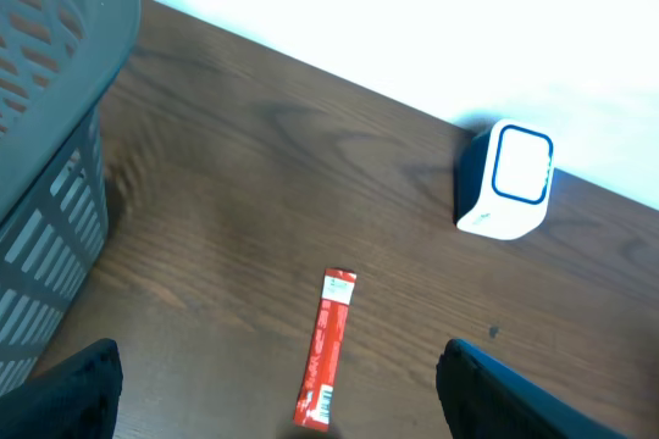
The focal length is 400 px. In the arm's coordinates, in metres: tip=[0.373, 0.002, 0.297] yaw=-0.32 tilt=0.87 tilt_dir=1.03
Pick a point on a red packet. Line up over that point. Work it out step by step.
Red packet: pixel (313, 412)
Going straight down, the gripper lands at: (195, 373)
Error right in the image ≈ 0.113 m
Error up in the image ≈ -0.034 m
Image right, in the arm's axes = (cos(yaw), sin(yaw)) = (cos(-0.32), sin(-0.32)) = (0.949, -0.315)
Image up, in the arm's axes = (-sin(yaw), cos(yaw)) = (0.315, 0.949)
Move = error right * image right + error up * image up = 0.113 * (0.949, -0.315) + (-0.034) * (0.315, 0.949) = (0.097, -0.068) m
New position = tip + move = (0.373, 0.002) + (0.097, -0.068) = (0.470, -0.066) m
Distance to move = sqrt(0.097^2 + (-0.068)^2) = 0.118 m
Already lined up (within 0.02 m)? 0.118 >= 0.02, so no
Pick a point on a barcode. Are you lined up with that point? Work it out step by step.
Barcode: pixel (326, 390)
Going straight down, the gripper lands at: (195, 373)
Error right in the image ≈ 0.127 m
Error up in the image ≈ -0.015 m
Image right, in the arm's axes = (cos(yaw), sin(yaw)) = (cos(-0.32), sin(-0.32)) = (0.949, -0.315)
Image up, in the arm's axes = (-sin(yaw), cos(yaw)) = (0.315, 0.949)
Move = error right * image right + error up * image up = 0.127 * (0.949, -0.315) + (-0.015) * (0.315, 0.949) = (0.116, -0.054) m
New position = tip + move = (0.373, 0.002) + (0.116, -0.054) = (0.489, -0.052) m
Distance to move = sqrt(0.116^2 + (-0.054)^2) = 0.128 m
Lined up (within 0.02 m)? 0.128 >= 0.02, so no
